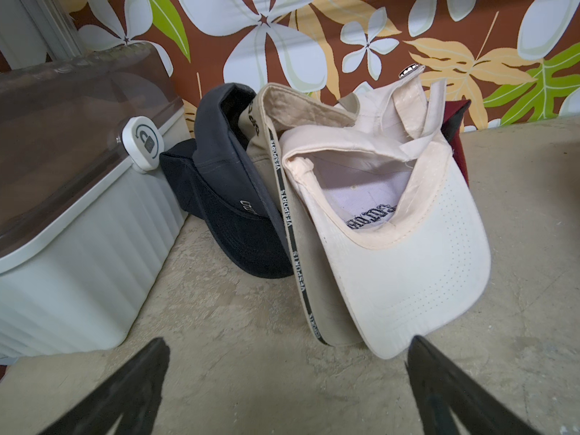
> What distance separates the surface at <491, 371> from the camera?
180 millimetres
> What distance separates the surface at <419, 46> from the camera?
410 millimetres
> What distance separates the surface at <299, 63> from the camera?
422 millimetres
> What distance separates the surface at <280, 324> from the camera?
233 millimetres
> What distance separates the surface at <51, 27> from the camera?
365 millimetres
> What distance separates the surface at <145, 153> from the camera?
264 millimetres
